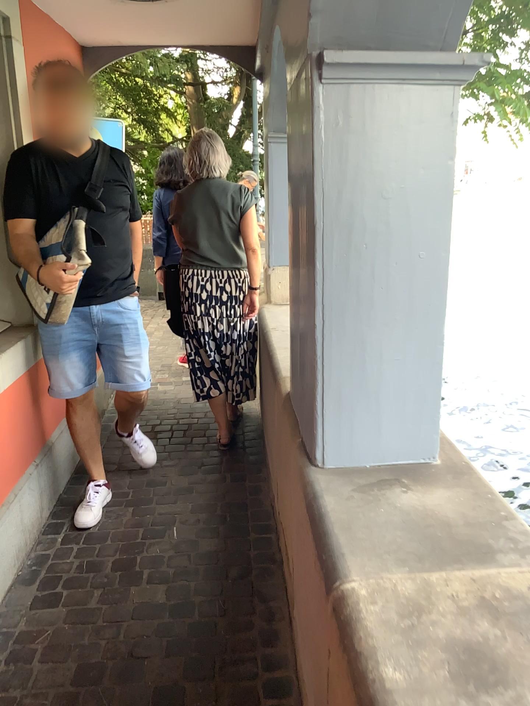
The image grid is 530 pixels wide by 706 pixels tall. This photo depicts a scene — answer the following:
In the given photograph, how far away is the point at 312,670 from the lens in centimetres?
127

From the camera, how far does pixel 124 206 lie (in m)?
2.41

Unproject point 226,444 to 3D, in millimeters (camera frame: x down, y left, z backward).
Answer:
(551, 209, -3270)

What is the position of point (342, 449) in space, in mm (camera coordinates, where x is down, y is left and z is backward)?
(257, -193, -1443)

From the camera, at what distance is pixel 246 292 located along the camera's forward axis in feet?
10.1

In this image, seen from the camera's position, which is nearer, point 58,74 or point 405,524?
point 405,524

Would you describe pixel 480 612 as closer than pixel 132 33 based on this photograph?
Yes

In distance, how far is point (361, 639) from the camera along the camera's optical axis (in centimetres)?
90

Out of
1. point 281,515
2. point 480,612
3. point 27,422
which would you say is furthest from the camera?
point 27,422

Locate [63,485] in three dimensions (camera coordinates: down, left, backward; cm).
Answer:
(66, 95, -277)

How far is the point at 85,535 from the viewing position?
2.41 m

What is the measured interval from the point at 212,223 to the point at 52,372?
1.09 meters

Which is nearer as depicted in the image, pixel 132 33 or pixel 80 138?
pixel 80 138

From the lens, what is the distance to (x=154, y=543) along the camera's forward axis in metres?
2.35

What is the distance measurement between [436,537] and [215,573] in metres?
1.23

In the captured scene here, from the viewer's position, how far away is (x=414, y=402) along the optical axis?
4.73ft

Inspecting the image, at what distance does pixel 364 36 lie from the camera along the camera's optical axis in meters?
1.27

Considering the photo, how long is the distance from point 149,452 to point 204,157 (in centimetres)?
152

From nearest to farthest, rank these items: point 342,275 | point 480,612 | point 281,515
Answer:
point 480,612 < point 342,275 < point 281,515

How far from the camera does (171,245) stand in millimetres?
3002

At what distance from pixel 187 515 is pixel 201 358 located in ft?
2.93

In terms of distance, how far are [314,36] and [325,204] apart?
355mm

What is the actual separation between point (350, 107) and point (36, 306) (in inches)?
70.6
